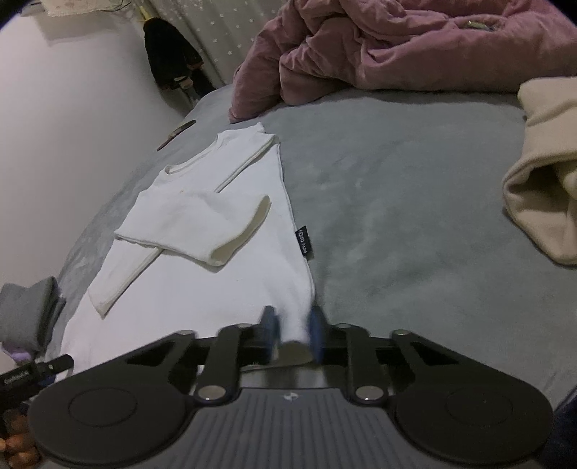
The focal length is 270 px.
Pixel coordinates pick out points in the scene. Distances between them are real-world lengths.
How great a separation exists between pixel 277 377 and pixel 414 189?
168 millimetres

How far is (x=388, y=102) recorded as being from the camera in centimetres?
32.6

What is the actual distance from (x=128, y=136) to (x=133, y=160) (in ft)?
0.69

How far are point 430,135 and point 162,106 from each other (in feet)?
8.37

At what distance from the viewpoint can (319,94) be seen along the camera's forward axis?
45.7cm

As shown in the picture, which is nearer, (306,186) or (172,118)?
(306,186)

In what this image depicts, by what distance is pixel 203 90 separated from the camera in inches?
85.86

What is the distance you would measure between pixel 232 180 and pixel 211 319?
0.22m

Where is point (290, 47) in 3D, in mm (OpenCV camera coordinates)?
(1, -392, 414)

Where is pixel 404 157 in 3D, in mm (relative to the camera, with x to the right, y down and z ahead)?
(107, -86, 226)

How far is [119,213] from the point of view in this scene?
0.55 m

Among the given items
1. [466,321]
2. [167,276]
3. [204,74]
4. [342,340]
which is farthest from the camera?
[204,74]

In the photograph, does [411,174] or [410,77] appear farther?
[410,77]

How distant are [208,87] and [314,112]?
239.1 centimetres

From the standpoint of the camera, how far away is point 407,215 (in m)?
0.18

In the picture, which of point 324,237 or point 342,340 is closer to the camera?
point 342,340

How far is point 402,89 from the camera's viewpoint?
33.6cm

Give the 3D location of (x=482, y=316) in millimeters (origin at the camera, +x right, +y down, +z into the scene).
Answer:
(101, 35, 111)

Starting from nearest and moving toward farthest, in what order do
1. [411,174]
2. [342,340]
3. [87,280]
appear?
[342,340] < [411,174] < [87,280]

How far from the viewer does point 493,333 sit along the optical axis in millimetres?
102

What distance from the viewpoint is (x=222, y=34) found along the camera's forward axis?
1.81 metres

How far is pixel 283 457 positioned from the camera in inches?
1.45

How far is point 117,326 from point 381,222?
0.28m
